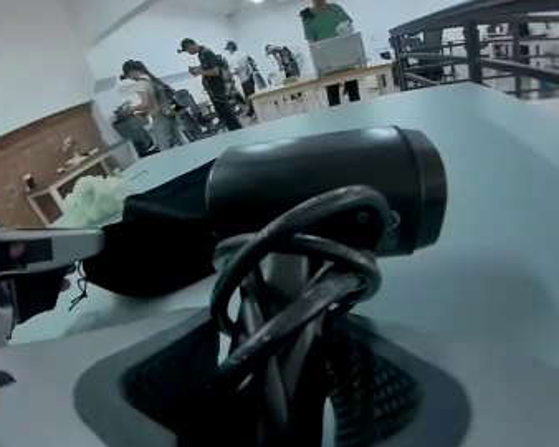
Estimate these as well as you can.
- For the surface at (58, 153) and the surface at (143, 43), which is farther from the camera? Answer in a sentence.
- Of the surface at (58, 153) and the surface at (143, 43), the one farther from the camera is the surface at (143, 43).
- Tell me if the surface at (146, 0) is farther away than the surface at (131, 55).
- No
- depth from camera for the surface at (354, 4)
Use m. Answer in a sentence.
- From the lens, the surface at (354, 4) is about 4.40m away.
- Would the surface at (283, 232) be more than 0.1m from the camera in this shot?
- No
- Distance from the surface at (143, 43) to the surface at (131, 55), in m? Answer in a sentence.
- In the real scene, the surface at (131, 55) and the surface at (143, 43) are separated by 0.43m, point to point.
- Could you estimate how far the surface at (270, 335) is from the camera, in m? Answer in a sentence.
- Along the camera's viewing axis, the surface at (270, 335) is 0.08m out.
